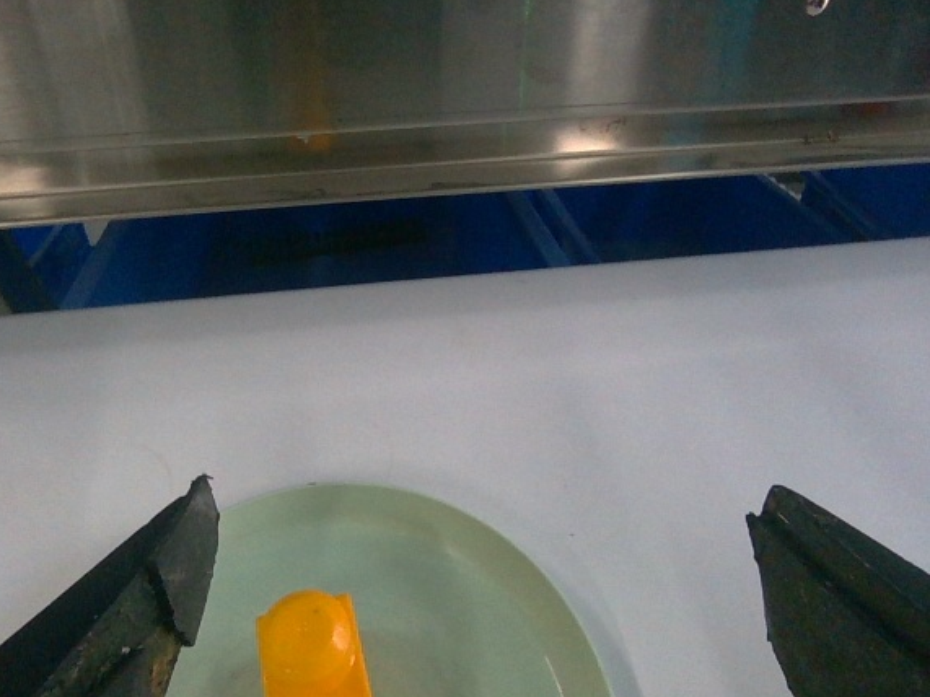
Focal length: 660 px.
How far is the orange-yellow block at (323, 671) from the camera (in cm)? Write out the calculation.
True span ≈ 2.9 cm
Opposite edges: (263, 680), (364, 666)
Span in pixels = √((364 - 263)² + (680 - 666)²) = 102 px
Depth = focal length × true span / span in pixels = 660 × 2.9 / 102 = 18.8 cm
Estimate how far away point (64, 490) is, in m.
0.281
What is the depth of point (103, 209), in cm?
28.7
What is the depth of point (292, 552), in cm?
25.5
